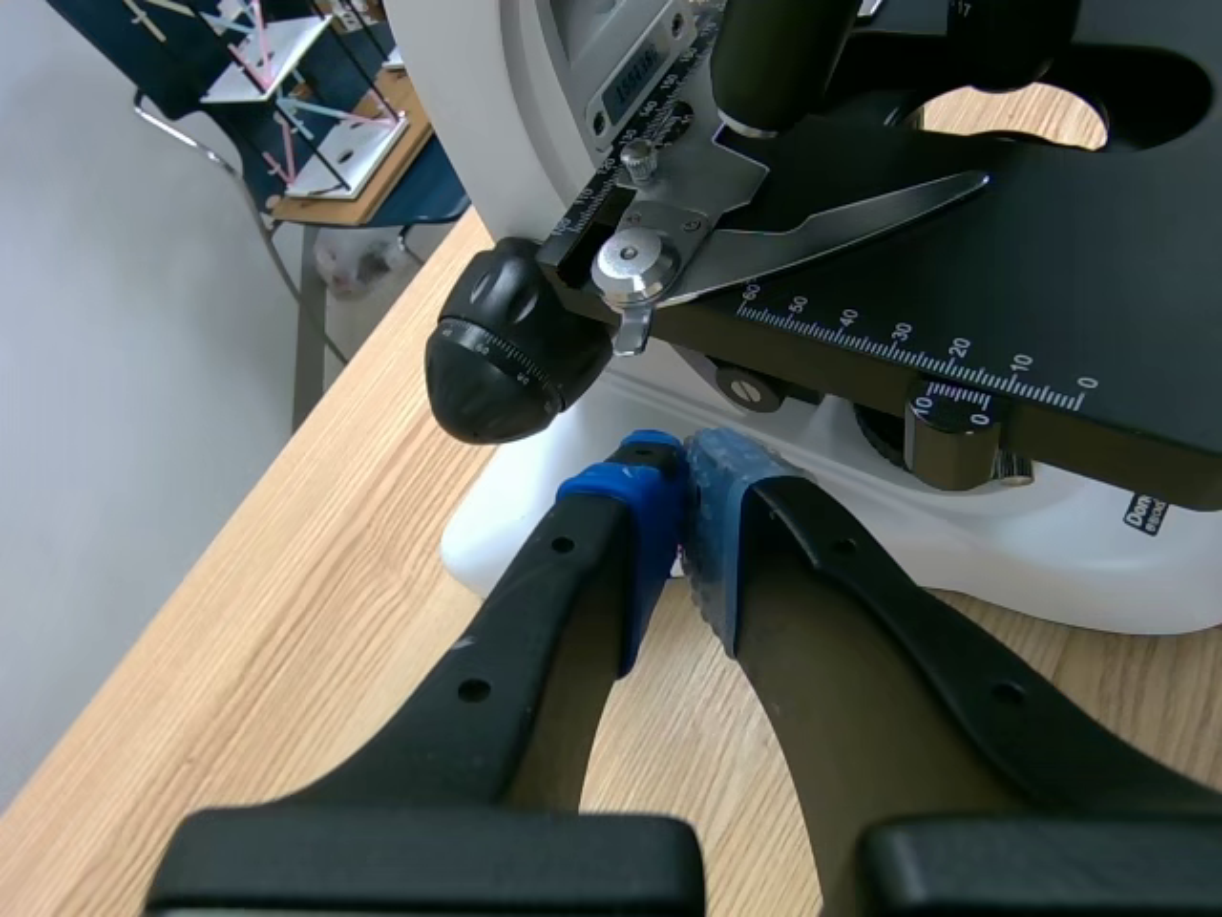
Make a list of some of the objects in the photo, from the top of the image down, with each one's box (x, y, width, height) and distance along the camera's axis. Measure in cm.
1. blue chair: [48, 0, 422, 363]; 102.3 cm
2. white microscope: [388, 0, 834, 634]; 12.2 cm
3. wooden board: [271, 69, 162, 156]; 119.0 cm

